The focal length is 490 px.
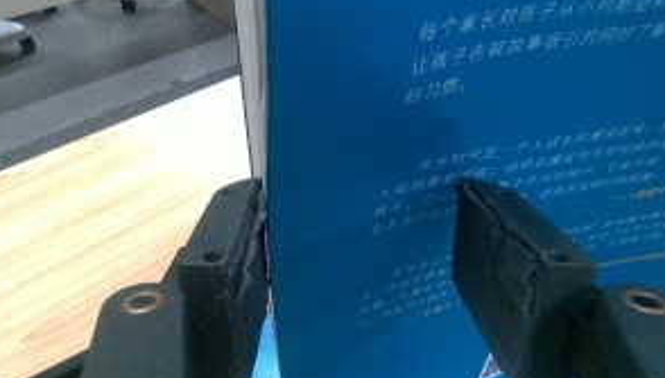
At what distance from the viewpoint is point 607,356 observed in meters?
0.06

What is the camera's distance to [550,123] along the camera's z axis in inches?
4.30

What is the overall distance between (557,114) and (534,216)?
0.103 feet

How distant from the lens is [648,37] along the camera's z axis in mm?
121

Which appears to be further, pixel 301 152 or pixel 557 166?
pixel 557 166

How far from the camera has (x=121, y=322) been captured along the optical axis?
0.06 metres

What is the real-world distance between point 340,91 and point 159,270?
0.30 meters

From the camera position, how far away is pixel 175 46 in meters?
1.77

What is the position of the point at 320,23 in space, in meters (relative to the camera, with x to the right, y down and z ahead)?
(-0.002, -0.024, 0.070)

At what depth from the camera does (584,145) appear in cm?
12.5

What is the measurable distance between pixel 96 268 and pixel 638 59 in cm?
34.2

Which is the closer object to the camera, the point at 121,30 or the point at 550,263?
the point at 550,263

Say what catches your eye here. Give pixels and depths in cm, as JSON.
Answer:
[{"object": "blue book", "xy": [510, 89], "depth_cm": 10.5}]

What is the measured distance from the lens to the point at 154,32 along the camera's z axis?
1840 mm

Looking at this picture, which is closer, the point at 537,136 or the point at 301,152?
the point at 301,152

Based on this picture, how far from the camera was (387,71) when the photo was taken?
8.1 centimetres

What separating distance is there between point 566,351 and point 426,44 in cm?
5.3

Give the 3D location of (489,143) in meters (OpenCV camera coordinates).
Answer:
(0.033, -0.009, 0.104)
